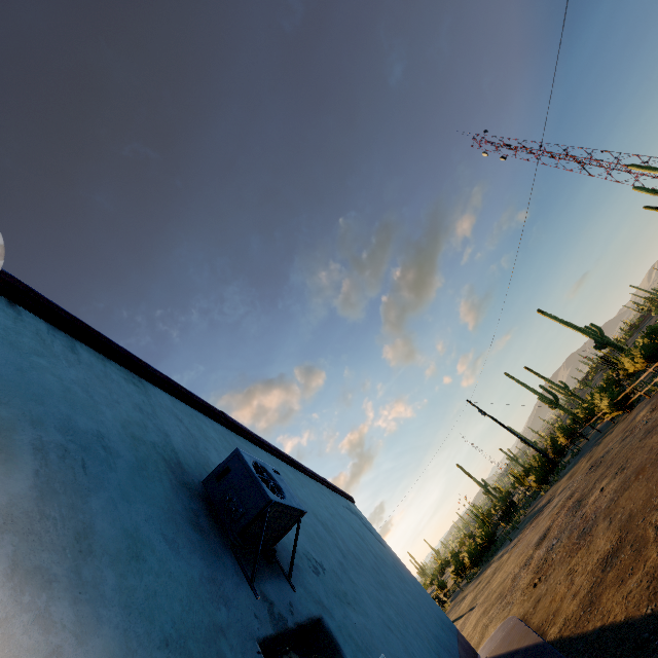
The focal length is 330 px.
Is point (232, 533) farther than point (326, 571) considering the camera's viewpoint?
No

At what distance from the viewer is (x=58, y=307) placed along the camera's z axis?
2.84 m

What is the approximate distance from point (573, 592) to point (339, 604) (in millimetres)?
6031

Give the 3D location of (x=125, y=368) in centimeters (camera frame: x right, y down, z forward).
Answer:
(-205, 40, 333)

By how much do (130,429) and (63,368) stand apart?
2.06 ft

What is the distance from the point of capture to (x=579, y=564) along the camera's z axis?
704cm

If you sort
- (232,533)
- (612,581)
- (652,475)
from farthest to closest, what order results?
(652,475) > (612,581) > (232,533)

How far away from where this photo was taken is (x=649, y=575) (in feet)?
14.5

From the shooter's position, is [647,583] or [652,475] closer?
[647,583]

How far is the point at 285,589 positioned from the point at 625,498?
886 centimetres

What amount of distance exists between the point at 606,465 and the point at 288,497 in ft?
47.8

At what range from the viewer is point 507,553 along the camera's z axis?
1903 centimetres

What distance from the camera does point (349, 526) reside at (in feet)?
22.7

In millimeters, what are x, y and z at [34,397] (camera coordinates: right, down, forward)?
(-1657, 385, 1851)

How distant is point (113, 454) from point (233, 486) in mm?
901

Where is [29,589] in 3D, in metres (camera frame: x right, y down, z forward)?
(-1.00, 0.87, 1.10)

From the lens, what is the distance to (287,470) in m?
6.12

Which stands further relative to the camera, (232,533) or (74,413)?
(232,533)

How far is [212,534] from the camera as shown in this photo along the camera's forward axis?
90.3 inches

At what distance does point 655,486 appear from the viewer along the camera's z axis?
21.0 ft

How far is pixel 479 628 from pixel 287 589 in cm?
1295

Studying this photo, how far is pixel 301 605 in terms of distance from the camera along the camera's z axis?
2578mm

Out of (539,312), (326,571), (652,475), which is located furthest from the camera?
(539,312)
